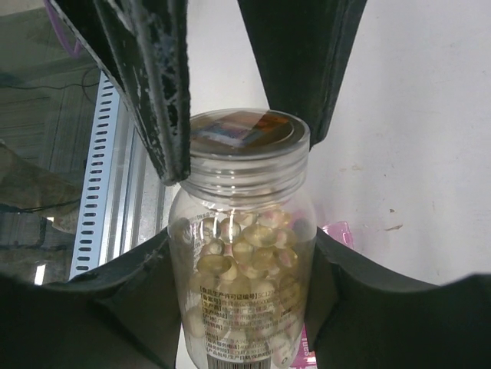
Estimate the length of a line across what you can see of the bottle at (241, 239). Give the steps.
True size ≈ 4.8 cm
Opposite edges: (169, 239), (314, 239)
Apparent size = 314 - 169 = 145 px
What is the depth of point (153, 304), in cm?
8.6
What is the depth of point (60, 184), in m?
0.810
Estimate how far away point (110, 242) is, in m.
0.351
